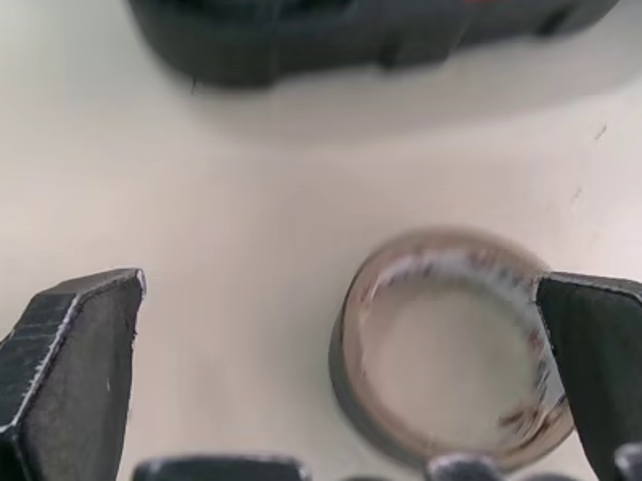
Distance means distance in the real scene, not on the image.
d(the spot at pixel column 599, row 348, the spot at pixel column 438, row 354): 59 mm
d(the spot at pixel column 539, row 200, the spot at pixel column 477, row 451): 66 mm
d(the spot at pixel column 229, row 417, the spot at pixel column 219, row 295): 27 mm
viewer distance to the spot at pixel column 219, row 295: 142 mm
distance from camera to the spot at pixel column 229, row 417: 132 mm
